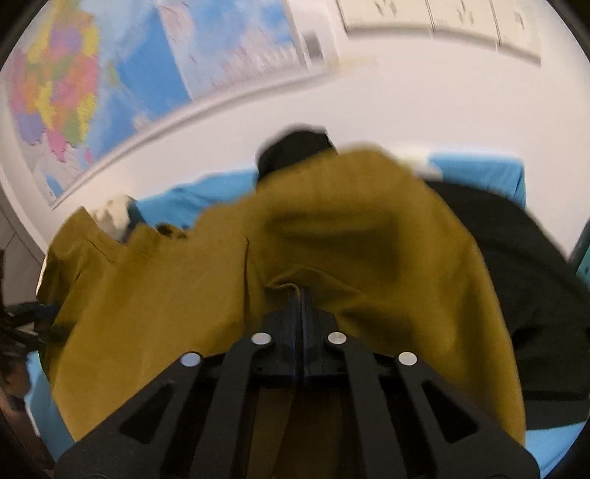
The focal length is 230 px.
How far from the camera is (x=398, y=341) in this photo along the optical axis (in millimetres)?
100

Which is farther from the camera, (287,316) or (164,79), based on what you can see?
(164,79)

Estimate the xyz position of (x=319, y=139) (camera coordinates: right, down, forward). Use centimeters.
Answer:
(2.4, -10.4, 21.8)

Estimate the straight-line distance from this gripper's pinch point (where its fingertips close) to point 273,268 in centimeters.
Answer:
2.5

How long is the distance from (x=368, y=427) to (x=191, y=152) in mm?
313

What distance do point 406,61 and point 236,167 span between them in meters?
0.23

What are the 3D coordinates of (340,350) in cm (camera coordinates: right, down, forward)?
(1.5, 3.8, 7.1)

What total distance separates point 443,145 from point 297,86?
6.81 inches

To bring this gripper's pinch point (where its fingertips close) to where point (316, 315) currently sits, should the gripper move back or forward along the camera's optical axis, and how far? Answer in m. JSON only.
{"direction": "back", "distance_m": 0.035}

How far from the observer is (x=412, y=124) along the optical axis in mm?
197

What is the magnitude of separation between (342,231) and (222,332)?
0.09 m

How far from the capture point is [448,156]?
20.5cm

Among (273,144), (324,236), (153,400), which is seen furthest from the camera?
(273,144)

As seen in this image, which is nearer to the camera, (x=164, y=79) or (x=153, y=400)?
(x=153, y=400)

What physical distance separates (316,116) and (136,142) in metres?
0.26

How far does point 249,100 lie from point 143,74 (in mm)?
145

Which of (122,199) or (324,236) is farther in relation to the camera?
(122,199)

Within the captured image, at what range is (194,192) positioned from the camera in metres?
0.29

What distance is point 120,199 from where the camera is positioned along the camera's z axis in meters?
0.33

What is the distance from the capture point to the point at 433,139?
0.20 m

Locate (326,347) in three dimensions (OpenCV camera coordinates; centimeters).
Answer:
(1.1, 3.9, 7.5)

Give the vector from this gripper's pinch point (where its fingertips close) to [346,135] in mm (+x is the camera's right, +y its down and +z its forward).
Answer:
(53, -150, 92)

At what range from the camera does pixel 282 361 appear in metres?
0.07

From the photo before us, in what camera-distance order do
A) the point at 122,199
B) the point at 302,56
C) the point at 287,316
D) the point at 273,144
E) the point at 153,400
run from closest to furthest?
the point at 153,400 < the point at 287,316 < the point at 302,56 < the point at 273,144 < the point at 122,199

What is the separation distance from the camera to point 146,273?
167 mm

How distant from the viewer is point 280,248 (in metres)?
0.14

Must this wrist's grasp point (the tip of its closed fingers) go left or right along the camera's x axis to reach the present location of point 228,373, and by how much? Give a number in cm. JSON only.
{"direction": "left", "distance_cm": 2.1}
